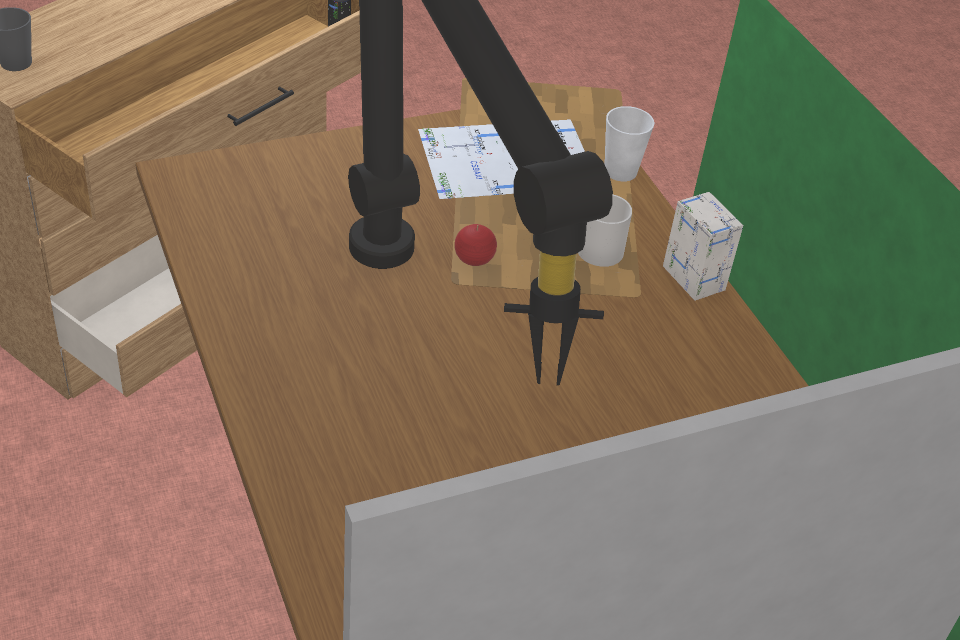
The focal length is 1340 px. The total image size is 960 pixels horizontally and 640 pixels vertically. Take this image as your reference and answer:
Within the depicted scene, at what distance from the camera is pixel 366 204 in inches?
83.52

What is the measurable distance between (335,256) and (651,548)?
973 millimetres

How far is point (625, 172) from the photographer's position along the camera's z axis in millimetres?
2422

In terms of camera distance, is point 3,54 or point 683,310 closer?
point 683,310

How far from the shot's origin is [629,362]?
82.80 inches

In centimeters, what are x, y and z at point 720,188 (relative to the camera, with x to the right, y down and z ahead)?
(51.8, -28.3, 288.4)

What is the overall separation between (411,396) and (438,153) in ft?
2.00

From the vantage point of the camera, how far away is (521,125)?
162.2cm

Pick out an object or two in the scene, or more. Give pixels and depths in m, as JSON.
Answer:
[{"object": "cup", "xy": [626, 141], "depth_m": 2.365}, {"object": "box", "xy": [702, 245], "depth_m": 2.153}]

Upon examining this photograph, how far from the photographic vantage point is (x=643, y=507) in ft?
4.47

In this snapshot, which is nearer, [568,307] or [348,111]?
[568,307]

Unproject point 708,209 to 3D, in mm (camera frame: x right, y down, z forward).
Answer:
(370, -179, 2169)

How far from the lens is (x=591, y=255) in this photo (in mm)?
2253

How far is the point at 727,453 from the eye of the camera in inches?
53.29

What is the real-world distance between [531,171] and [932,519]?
0.65m

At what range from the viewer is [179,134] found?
8.879ft

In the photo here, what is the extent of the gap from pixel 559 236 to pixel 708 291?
26.63 inches

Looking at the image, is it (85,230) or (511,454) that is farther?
(85,230)
